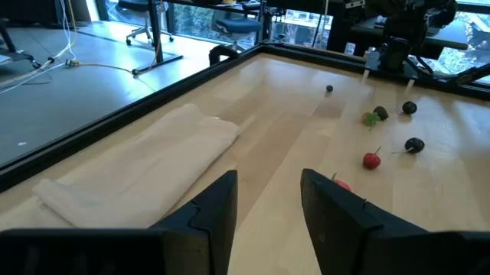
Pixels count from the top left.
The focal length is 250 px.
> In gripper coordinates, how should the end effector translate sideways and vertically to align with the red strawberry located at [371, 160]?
16 cm to the right, then 9 cm down
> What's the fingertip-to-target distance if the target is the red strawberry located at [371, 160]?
28 cm
